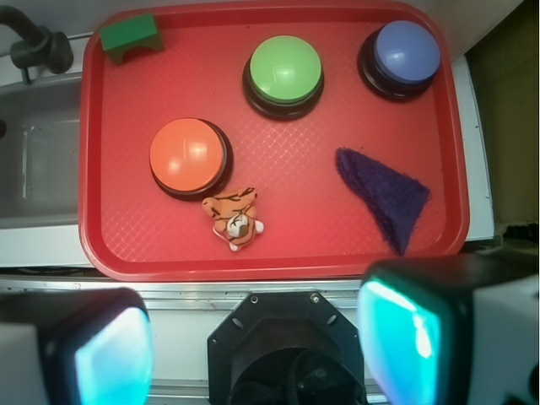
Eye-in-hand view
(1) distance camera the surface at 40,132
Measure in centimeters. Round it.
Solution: approximately 32 centimetres
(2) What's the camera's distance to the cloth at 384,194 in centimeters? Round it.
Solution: approximately 29 centimetres
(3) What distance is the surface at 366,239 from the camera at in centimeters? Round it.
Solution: approximately 30 centimetres
